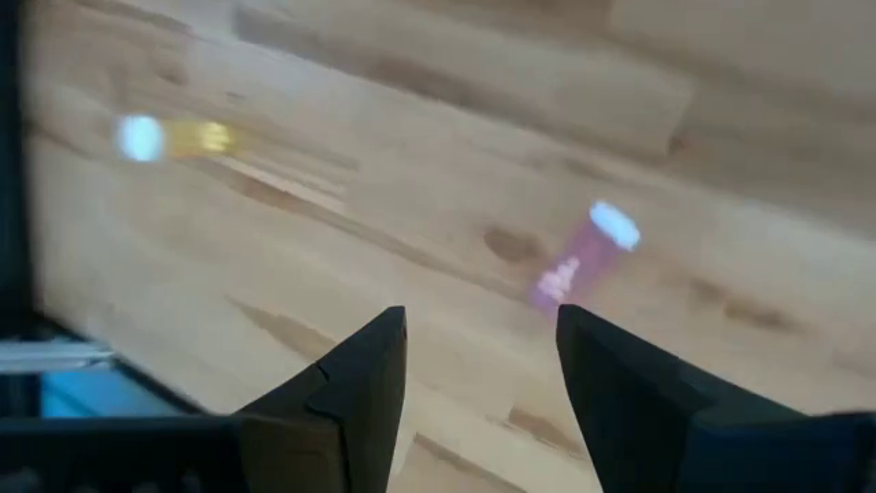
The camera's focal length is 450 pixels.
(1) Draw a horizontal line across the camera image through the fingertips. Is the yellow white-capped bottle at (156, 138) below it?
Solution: no
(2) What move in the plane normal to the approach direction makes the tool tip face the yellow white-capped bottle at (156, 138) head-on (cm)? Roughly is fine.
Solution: 18 left / 2 up
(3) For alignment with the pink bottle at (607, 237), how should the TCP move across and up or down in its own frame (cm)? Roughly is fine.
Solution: 7 right / 2 down
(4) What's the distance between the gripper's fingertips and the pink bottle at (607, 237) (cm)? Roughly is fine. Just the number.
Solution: 15
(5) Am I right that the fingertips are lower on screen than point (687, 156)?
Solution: yes
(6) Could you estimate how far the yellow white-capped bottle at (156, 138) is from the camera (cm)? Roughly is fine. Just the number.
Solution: 26
